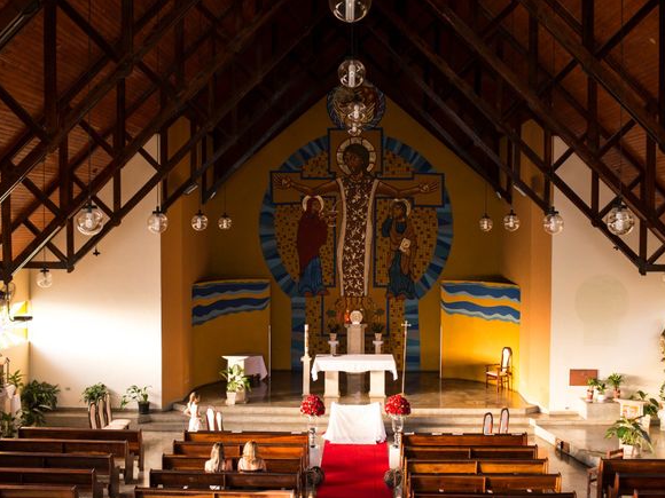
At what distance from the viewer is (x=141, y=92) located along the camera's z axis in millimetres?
14531

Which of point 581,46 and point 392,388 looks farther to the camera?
point 392,388

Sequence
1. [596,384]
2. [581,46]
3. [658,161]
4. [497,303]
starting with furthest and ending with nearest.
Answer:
1. [497,303]
2. [596,384]
3. [658,161]
4. [581,46]

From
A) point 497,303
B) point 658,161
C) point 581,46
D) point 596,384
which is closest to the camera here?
point 581,46

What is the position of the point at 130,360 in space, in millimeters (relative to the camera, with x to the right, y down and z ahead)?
(-4152, 2283, 17531)

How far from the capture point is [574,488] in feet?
42.9

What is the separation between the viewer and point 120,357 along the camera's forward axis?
1753cm

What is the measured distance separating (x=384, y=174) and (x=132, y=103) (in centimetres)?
852

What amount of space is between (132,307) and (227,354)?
3.76 m

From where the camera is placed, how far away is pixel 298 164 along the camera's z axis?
70.7ft

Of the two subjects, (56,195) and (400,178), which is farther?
(400,178)

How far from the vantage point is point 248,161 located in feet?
70.4

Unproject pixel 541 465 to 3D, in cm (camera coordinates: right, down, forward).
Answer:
(282, 292, 1144)

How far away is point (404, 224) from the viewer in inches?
851

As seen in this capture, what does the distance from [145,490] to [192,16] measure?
782 centimetres

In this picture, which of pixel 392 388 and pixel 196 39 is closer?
pixel 196 39

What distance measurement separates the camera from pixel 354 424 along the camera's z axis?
51.9 ft

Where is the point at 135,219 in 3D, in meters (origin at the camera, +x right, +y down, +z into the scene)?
(-4.02, -0.61, 17.49)

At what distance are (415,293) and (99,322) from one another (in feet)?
26.4

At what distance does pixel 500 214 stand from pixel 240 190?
6.60 m

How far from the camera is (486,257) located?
70.7 feet

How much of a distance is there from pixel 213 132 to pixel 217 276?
3.86 meters

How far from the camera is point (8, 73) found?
10112 millimetres
